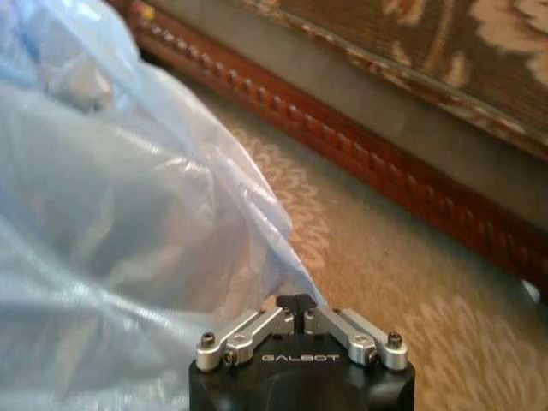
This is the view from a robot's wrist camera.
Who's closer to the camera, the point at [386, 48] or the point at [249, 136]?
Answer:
The point at [386, 48] is the nearer one.
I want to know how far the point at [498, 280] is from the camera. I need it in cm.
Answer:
It's 66.0 cm away.
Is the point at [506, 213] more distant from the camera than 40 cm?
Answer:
yes
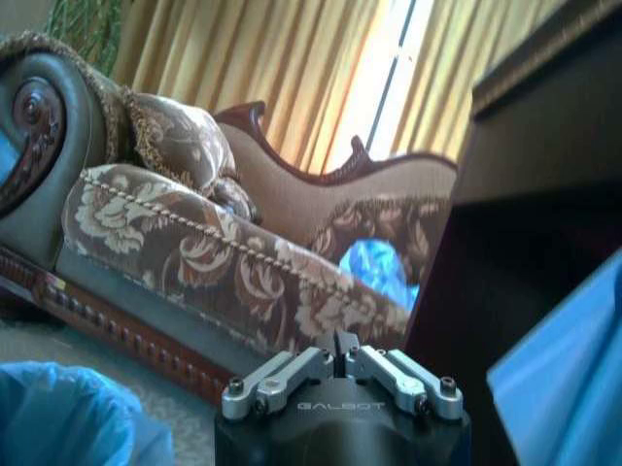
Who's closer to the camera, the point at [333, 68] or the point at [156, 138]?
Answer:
The point at [156, 138] is the nearer one.
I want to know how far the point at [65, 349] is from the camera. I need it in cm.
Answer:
It's 94.1 cm away.
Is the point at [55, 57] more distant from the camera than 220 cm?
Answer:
no
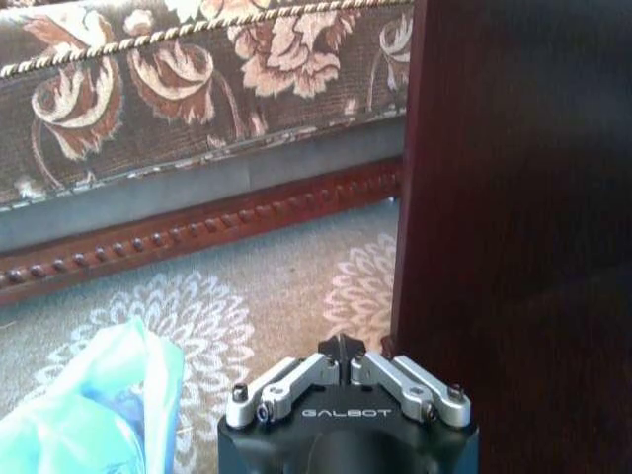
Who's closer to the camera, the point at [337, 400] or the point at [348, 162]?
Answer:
The point at [337, 400] is the nearer one.
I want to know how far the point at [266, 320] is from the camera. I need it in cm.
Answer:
It's 72.0 cm away.
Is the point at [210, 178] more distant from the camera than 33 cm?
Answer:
yes
